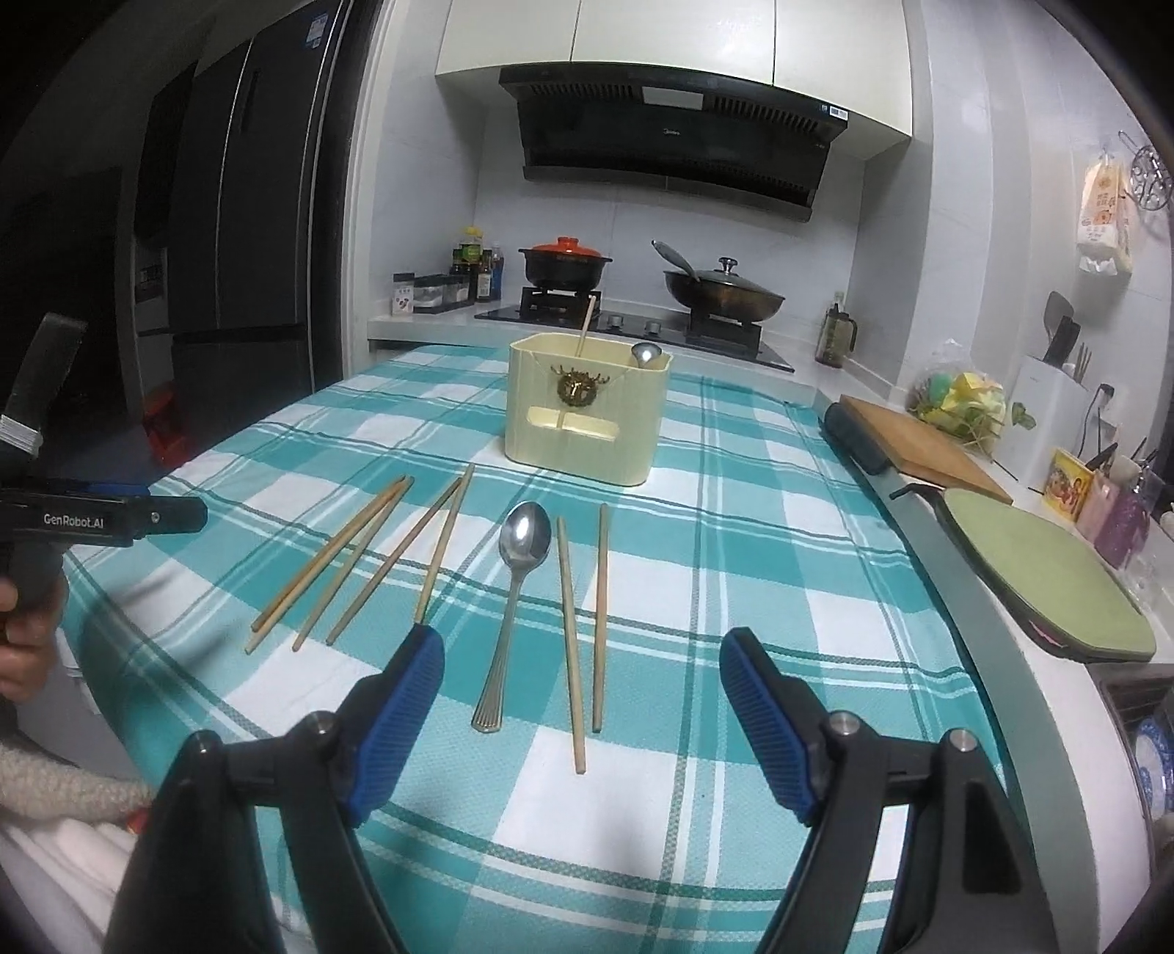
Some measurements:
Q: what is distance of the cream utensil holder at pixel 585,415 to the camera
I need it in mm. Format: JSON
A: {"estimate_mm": 434}
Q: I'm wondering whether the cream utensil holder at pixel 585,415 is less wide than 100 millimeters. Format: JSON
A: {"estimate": false}
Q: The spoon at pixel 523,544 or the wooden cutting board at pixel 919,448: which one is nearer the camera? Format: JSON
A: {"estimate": "spoon"}
